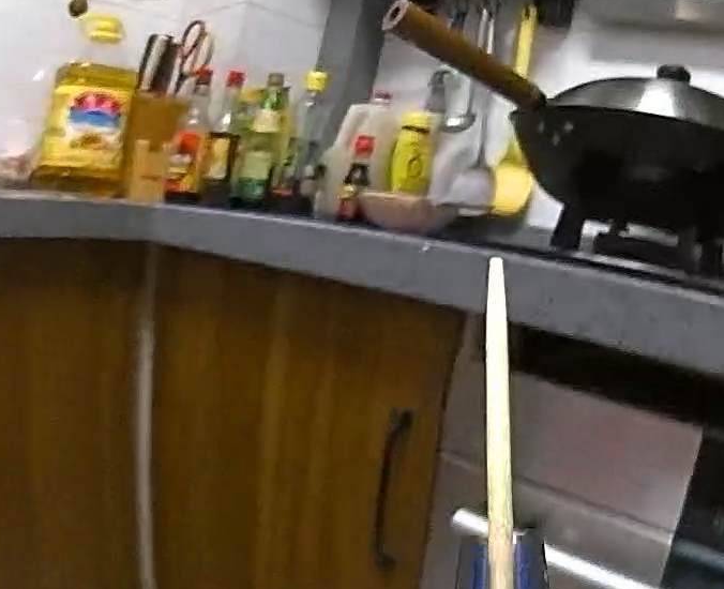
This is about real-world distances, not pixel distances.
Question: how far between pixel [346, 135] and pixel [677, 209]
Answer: 0.709 meters

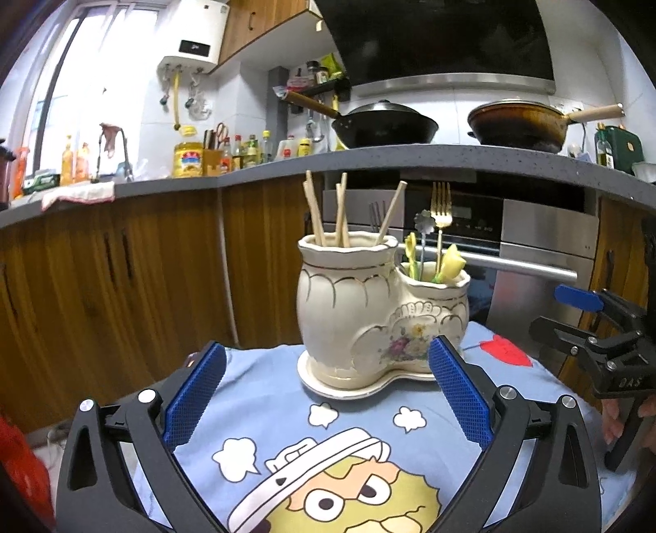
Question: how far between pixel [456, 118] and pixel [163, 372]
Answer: 1.490 meters

